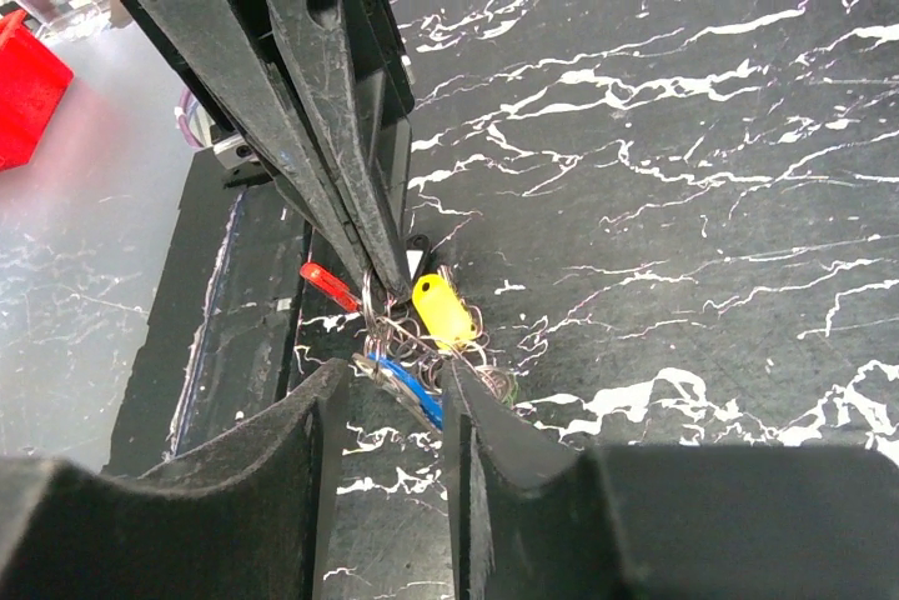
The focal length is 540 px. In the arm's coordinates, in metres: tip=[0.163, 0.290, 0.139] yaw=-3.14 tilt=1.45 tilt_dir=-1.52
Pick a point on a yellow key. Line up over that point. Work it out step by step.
Yellow key: at (440, 306)
Where the gripper would land: (493, 481)
Gap right in the image ≈ -0.017 m
Gap up in the image ≈ 0.087 m
Image right, in the arm's axes = (cos(yaw), sin(yaw)) = (cos(-3.14), sin(-3.14)) = (-1.000, -0.002)
Image up, in the arm's axes = (-sin(yaw), cos(yaw)) = (0.002, -1.000)
Move = gap right * image right + gap up * image up = -0.017 * (-1.000, -0.002) + 0.087 * (0.002, -1.000) = (0.017, -0.087) m
Target = tip + move = (0.163, 0.290) + (0.017, -0.087) = (0.180, 0.203) m
Distance to move = sqrt(0.017^2 + (-0.087)^2) = 0.089 m
Lined up already (within 0.02 m)? 0.089 >= 0.02, so no
